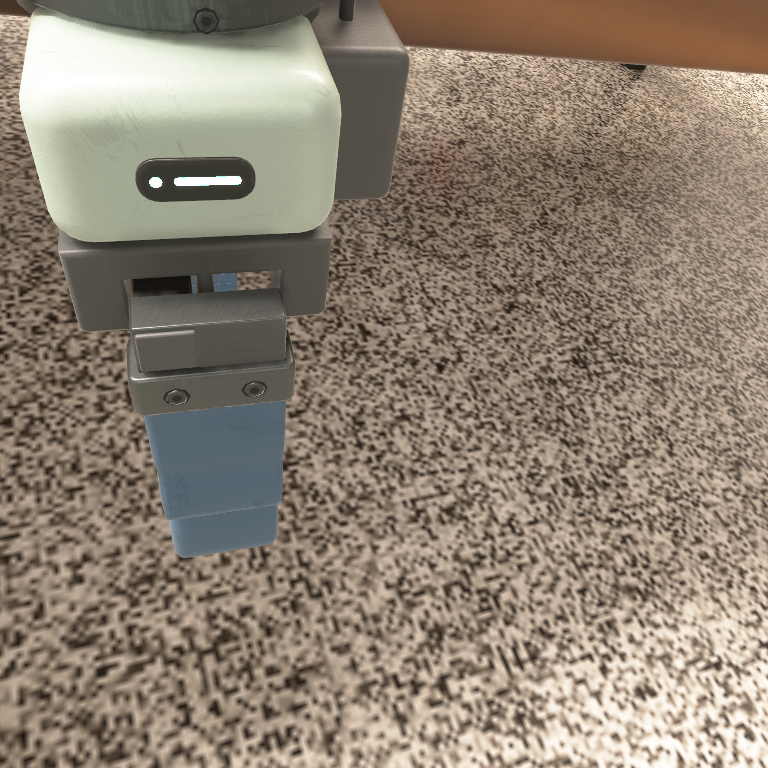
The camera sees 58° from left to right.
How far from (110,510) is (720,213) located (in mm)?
1542

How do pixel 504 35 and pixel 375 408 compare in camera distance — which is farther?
pixel 375 408

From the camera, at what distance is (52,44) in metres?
0.106

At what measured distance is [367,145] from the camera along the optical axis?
15.4 centimetres

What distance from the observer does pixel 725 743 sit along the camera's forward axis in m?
0.839

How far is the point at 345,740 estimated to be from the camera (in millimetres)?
739

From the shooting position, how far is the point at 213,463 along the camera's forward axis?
158mm

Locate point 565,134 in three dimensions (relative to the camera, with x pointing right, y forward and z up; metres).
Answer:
(0.460, 1.762, 0.633)

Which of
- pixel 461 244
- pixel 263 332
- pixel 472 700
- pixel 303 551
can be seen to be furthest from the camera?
pixel 461 244

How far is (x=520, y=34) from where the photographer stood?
9.03 inches

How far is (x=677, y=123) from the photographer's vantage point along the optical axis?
197.4 cm

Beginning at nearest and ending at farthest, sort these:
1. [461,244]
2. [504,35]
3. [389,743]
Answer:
[504,35]
[389,743]
[461,244]

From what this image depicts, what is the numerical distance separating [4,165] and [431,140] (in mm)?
873

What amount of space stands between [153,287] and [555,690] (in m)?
0.835

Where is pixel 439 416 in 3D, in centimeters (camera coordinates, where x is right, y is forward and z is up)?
(8.5, 106.0, -5.0)

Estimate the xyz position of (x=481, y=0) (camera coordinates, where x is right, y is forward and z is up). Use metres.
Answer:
(0.030, 0.215, 0.119)

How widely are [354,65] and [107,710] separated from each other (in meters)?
0.741

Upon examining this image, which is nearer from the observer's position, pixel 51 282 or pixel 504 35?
pixel 504 35

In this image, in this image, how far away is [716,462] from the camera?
44.95 inches

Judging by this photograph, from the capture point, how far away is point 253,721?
0.729 metres

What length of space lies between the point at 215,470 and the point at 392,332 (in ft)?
3.276

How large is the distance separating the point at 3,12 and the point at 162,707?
27.69 inches

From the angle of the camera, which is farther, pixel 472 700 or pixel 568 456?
pixel 568 456
